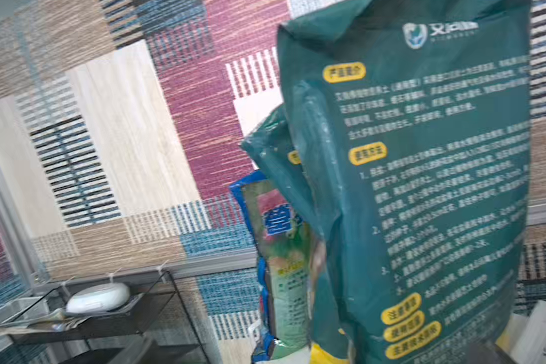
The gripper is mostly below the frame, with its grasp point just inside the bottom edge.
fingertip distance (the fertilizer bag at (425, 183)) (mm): 154
